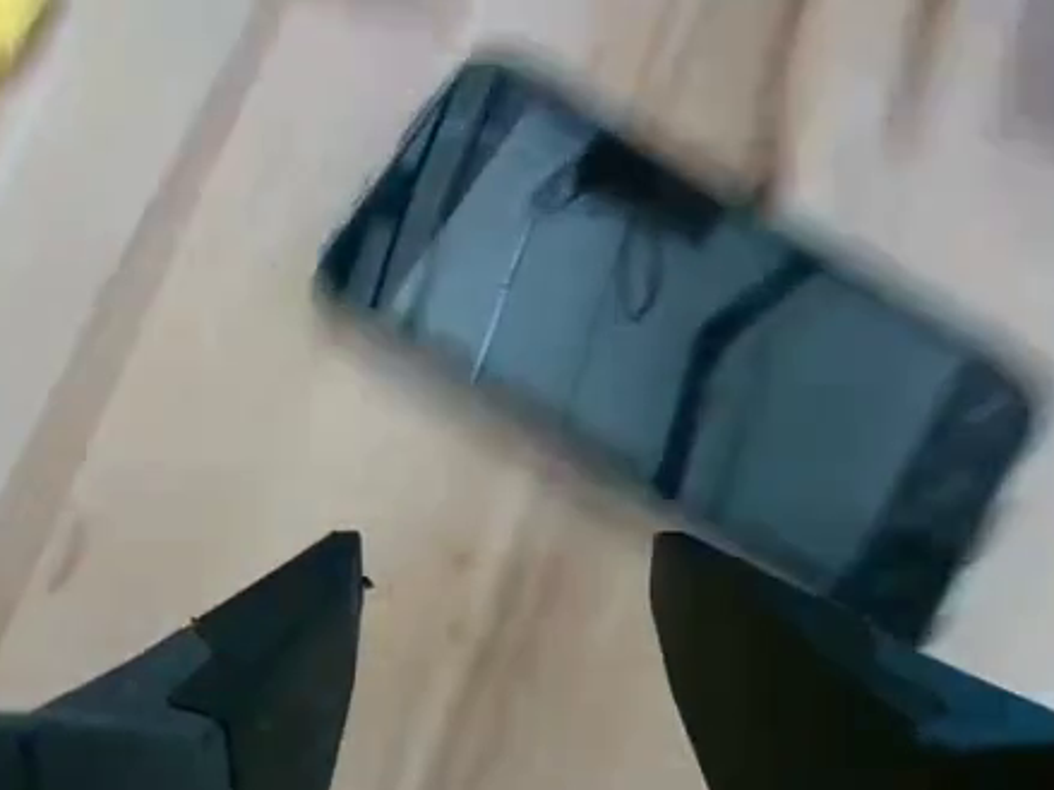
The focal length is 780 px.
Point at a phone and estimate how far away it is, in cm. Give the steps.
Position in the image: (738, 373)
Edge pixels: (388, 170), (986, 521)
Size in pixels = sqrt((986 - 388)**2 + (521 - 170)**2) = 693 px
True size ~ 15.3 cm
Depth = focal length * true size / size in pixels = 780 * 15.3 / 693 = 17.2 cm
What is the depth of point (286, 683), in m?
0.071
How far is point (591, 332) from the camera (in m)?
0.170
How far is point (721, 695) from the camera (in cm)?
8.7
